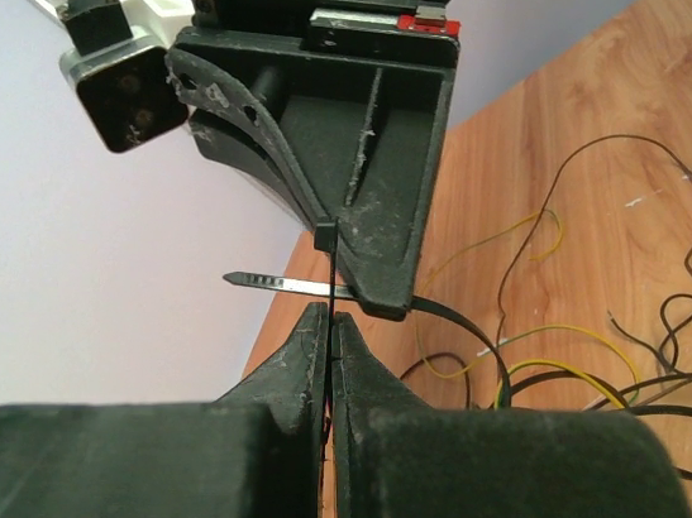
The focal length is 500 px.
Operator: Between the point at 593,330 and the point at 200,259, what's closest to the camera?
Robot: point at 593,330
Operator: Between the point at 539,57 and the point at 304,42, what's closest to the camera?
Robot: point at 304,42
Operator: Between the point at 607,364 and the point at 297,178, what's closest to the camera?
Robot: point at 297,178
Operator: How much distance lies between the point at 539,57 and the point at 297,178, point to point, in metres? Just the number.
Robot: 0.599
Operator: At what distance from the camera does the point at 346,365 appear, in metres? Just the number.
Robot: 0.097
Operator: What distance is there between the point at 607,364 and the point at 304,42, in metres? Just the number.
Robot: 0.248
